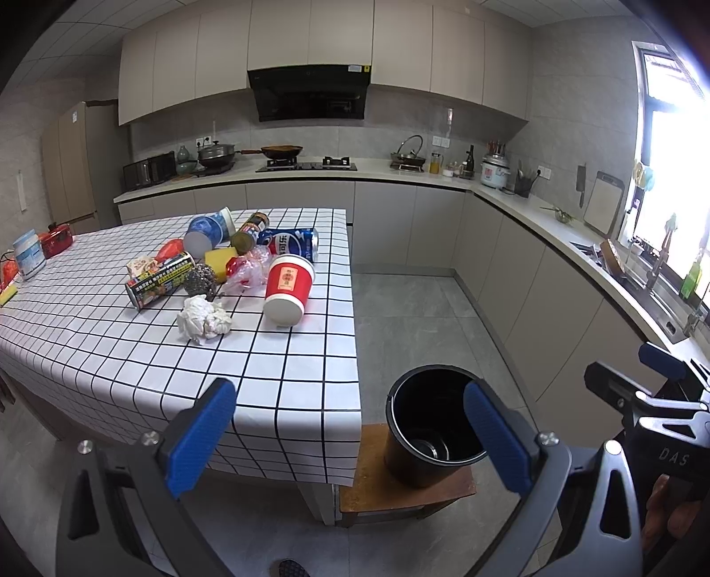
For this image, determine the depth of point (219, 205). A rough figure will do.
170 cm

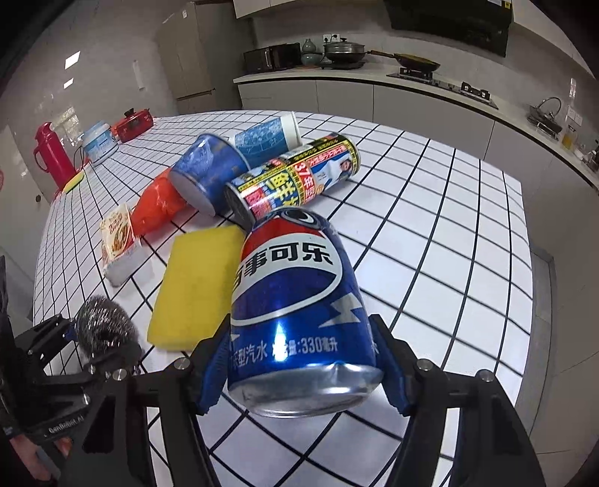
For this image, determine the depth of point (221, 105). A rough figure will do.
169 cm

